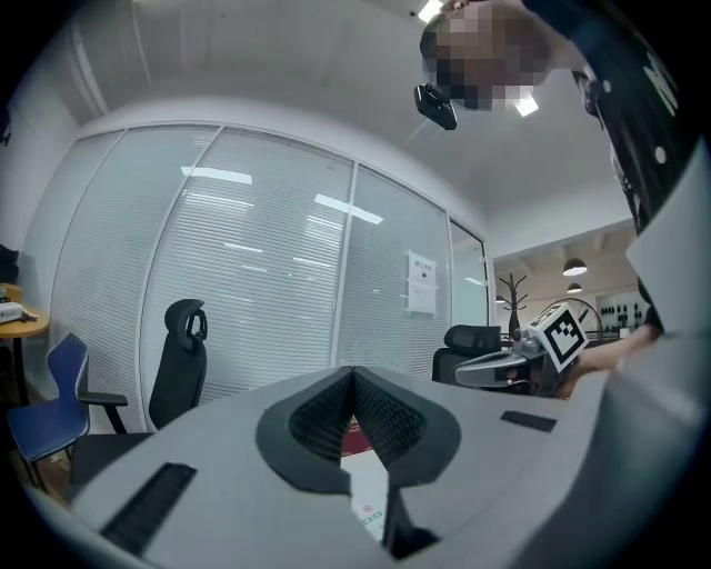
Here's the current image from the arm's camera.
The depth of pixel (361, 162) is 120.1 cm.
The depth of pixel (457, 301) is 149.3 cm.
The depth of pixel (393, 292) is 114.7 cm.
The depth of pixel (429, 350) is 122.2 cm.
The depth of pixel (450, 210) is 165.3 cm.
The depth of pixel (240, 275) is 77.2 cm.
